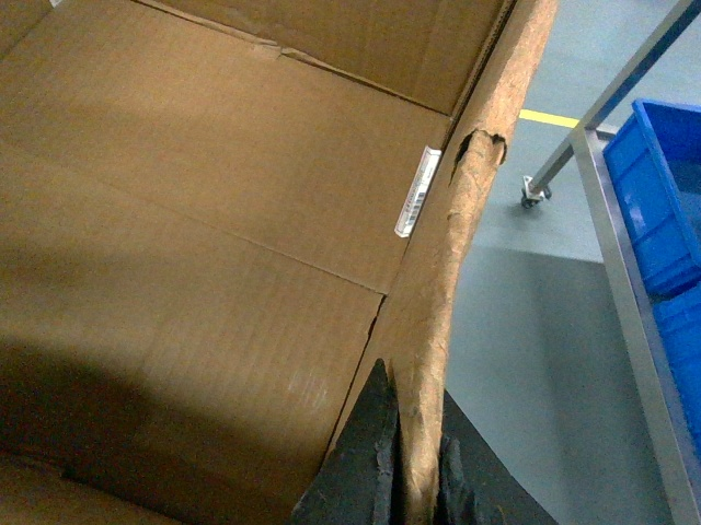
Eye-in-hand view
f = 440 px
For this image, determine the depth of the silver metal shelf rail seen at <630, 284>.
948 millimeters
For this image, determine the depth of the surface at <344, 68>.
310 millimeters
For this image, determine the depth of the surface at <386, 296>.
254 millimeters
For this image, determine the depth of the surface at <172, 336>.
240 millimeters
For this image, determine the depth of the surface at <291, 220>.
275 millimeters
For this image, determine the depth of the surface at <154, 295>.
247 millimeters
